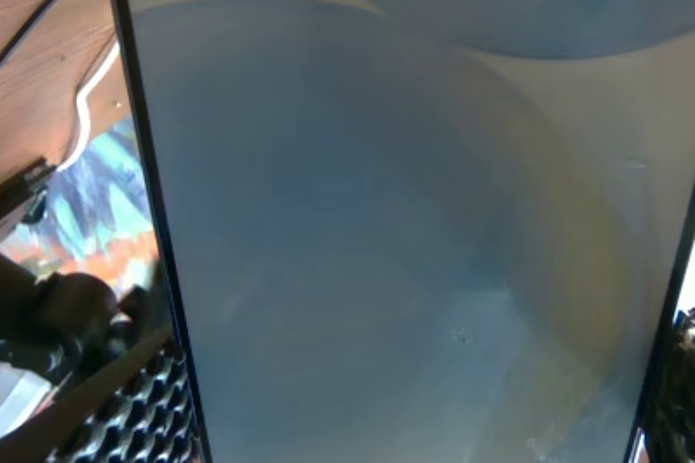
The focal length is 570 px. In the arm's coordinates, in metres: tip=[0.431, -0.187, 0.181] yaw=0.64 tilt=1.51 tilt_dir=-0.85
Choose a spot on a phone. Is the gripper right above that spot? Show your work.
Phone: pixel (439, 174)
Going straight down, the gripper lands: left of the picture
Gap right in the picture ≈ 0.032 m
Gap up in the picture ≈ 0.008 m
Picture right, in the arm's axes = (cos(yaw), sin(yaw)) = (cos(0.64), sin(0.64)) = (0.802, 0.597)
Picture up, in the arm's axes = (-sin(yaw), cos(yaw)) = (-0.597, 0.802)
Move = gap right * picture right + gap up * picture up = 0.032 * (0.802, 0.597) + 0.008 * (-0.597, 0.802) = (0.021, 0.026) m
New position = tip + move = (0.431, -0.187) + (0.021, 0.026) = (0.452, -0.161) m
Distance to move = sqrt(0.021^2 + 0.026^2) = 0.033 m
Lined up (within 0.02 m)? 0.033 >= 0.02, so no
